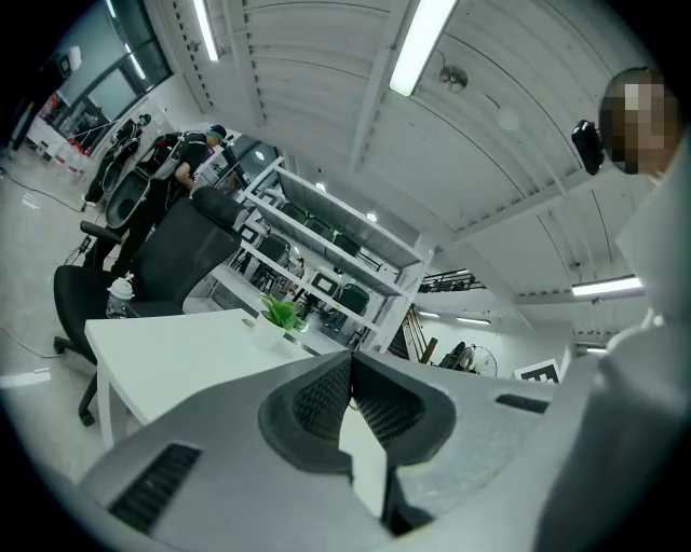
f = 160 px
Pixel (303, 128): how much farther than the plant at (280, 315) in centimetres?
150 centimeters
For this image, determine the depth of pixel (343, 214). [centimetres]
166 centimeters
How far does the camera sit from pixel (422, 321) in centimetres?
591 centimeters
